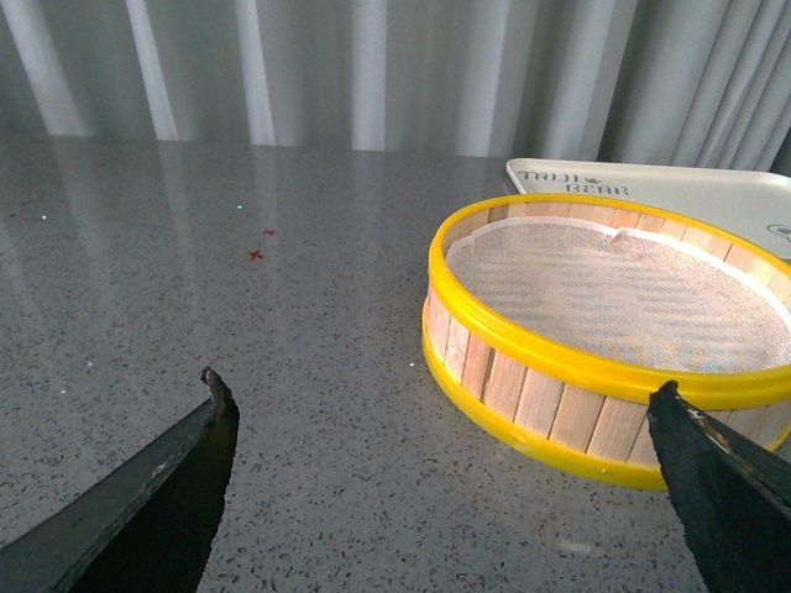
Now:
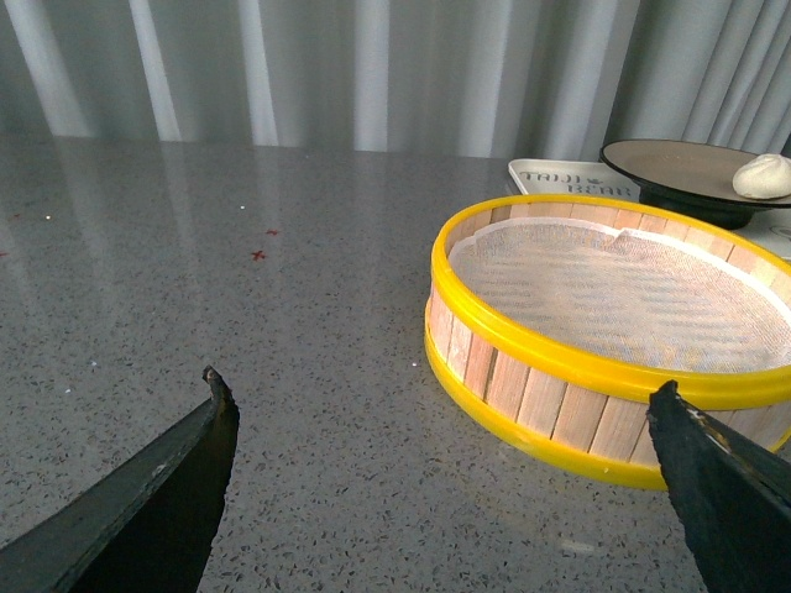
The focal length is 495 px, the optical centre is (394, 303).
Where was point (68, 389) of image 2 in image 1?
[64, 390]
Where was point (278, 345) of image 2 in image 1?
[275, 345]
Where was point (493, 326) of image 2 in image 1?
[490, 326]
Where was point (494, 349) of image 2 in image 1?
[492, 349]
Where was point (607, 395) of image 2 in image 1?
[605, 396]
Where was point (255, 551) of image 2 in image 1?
[251, 553]
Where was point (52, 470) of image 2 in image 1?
[47, 471]
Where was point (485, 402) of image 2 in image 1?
[482, 402]
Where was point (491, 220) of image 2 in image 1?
[488, 220]
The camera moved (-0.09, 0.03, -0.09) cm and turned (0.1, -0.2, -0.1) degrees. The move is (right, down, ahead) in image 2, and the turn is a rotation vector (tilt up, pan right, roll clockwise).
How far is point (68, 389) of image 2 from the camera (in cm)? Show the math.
Same point in image 1: (64, 390)
Lens distortion: small
Without the rotation = (64, 390) rotated by (-0.1, 0.2, 0.1) degrees = (66, 390)
Shift in x = 66 - 68 = -2 px, too small to triangulate
Depth by eye: about 27.2 cm
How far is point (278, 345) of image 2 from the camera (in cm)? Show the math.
Same point in image 1: (275, 345)
Lens distortion: small
Without the rotation = (275, 345) rotated by (-0.1, 0.2, 0.1) degrees = (277, 346)
Shift in x = 277 - 278 = -1 px, too small to triangulate
Depth by eye: about 31.4 cm
